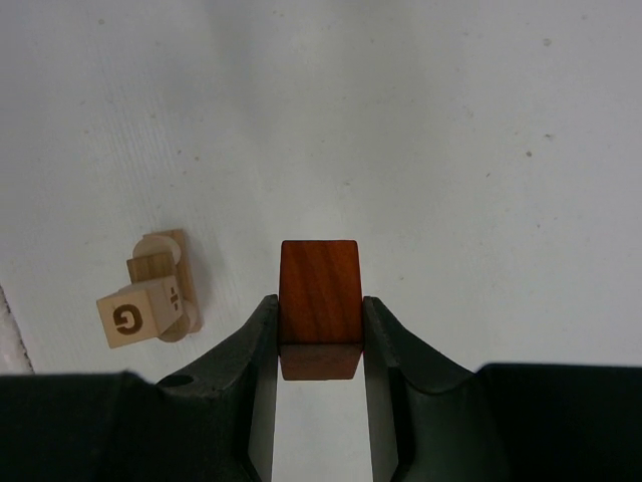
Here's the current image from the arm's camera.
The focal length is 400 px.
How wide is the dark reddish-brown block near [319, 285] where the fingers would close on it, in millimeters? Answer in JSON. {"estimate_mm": 27}
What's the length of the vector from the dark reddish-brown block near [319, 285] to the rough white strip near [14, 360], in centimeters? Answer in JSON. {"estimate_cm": 33.3}
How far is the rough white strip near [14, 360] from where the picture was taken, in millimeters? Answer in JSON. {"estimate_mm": 325}
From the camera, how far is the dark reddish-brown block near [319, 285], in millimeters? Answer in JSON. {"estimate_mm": 134}
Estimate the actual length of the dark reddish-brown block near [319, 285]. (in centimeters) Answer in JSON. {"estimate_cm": 5.4}
